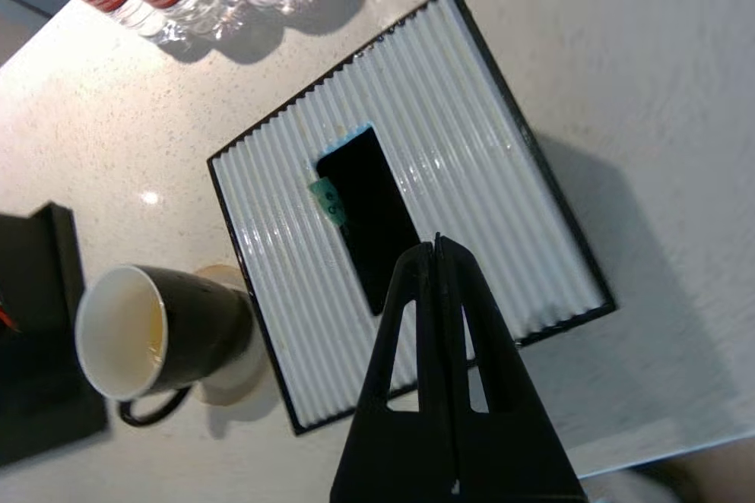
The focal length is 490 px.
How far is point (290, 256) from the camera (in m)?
0.206
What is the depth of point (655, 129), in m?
0.287
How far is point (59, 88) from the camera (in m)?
0.524
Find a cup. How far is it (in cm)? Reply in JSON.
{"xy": [165, 324], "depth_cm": 30.9}
